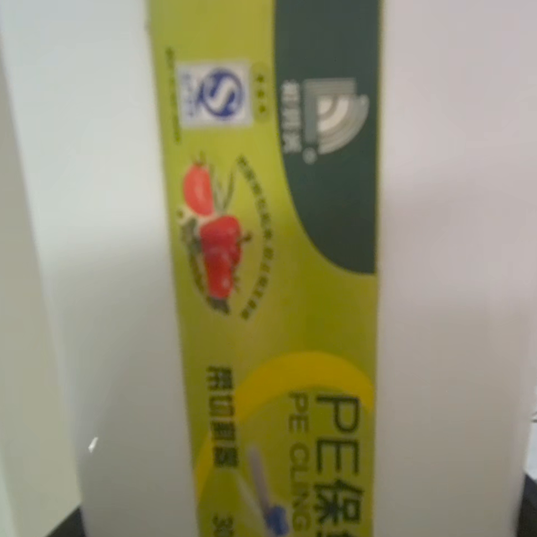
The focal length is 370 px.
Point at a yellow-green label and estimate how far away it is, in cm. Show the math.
Pixel: (263, 26)
Edges: (174, 274), (376, 274)
Size in the image = 376 - 174 = 202 px
True size ≈ 3.2 cm
Distance from the camera = focal length · true size / size in the image = 370 · 3.2 / 202 = 5.9 cm
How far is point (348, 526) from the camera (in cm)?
6.8
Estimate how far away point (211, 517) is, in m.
0.067
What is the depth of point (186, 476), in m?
0.066
